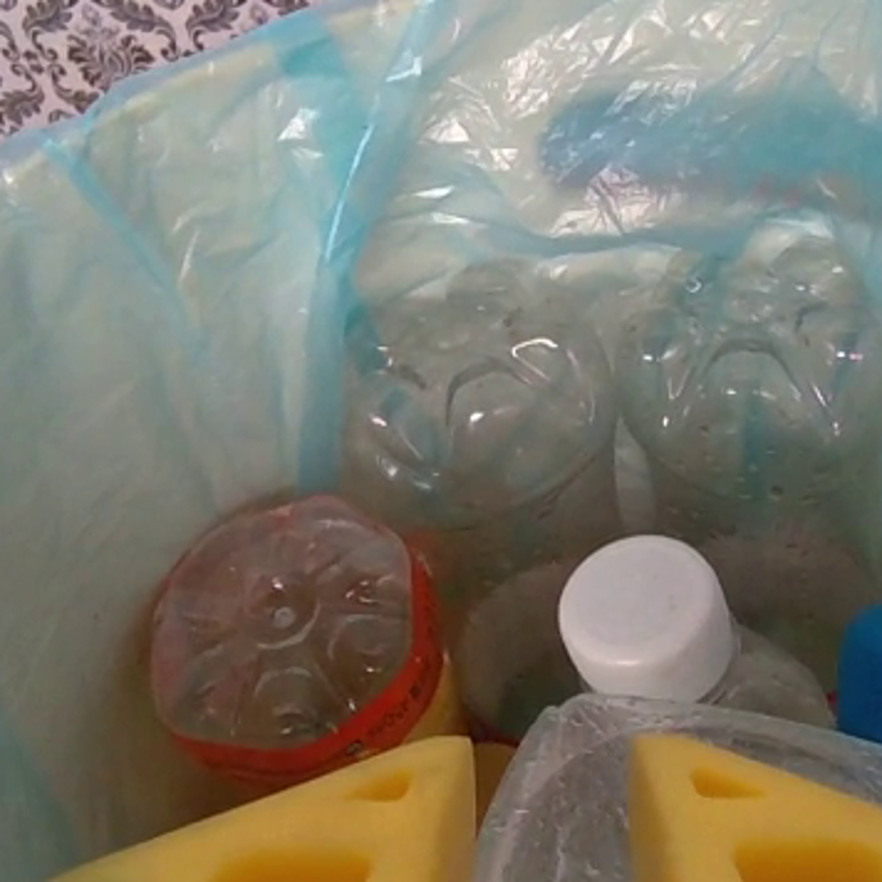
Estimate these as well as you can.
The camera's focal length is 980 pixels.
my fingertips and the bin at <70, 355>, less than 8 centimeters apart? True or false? False
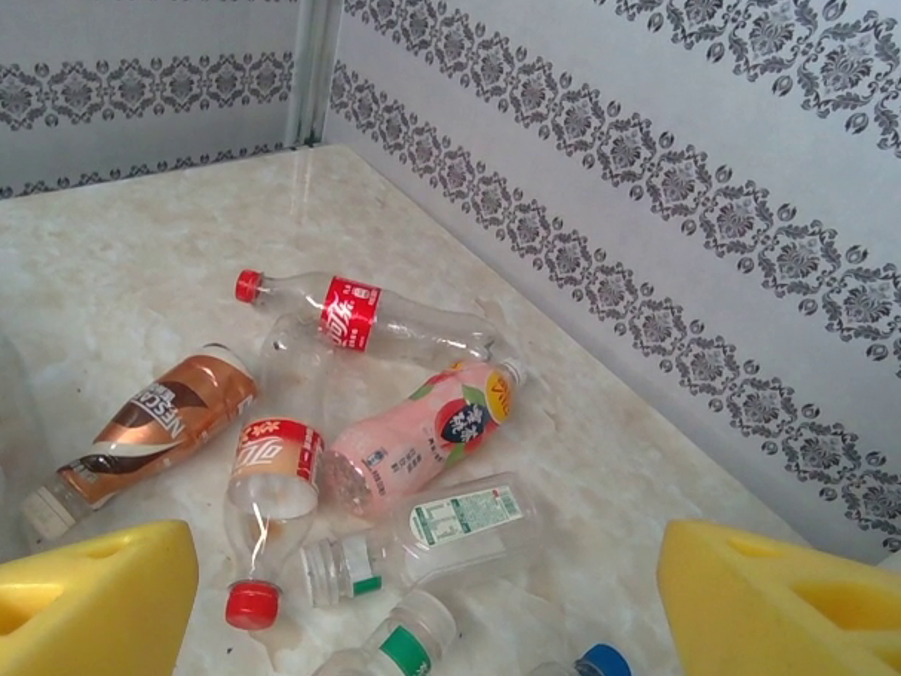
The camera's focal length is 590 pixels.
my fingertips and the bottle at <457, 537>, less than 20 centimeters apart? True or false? False
